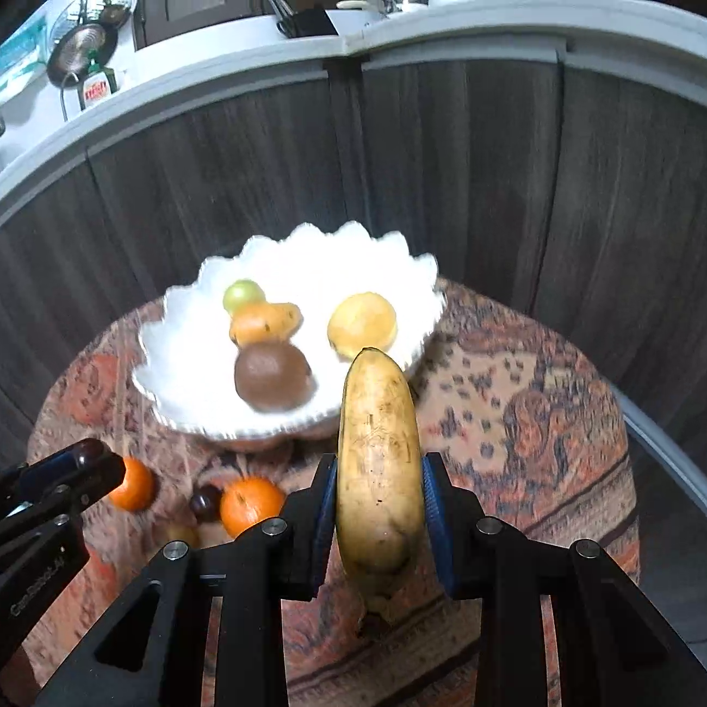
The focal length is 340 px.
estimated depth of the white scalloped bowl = 36.6cm.
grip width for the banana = 2.7cm.
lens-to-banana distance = 9.8cm.
